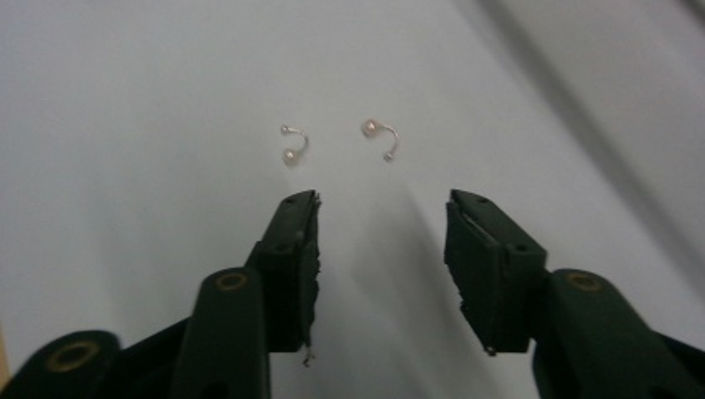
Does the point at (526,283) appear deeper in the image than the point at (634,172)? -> no
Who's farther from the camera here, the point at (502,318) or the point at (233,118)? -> the point at (233,118)
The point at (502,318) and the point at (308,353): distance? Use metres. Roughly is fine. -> 0.07 m
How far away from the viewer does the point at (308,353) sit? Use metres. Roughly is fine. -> 0.12 m
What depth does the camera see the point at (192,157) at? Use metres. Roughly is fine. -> 0.14 m
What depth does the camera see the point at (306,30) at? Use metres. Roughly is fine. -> 0.16 m
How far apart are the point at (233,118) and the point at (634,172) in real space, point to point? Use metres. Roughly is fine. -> 0.15 m
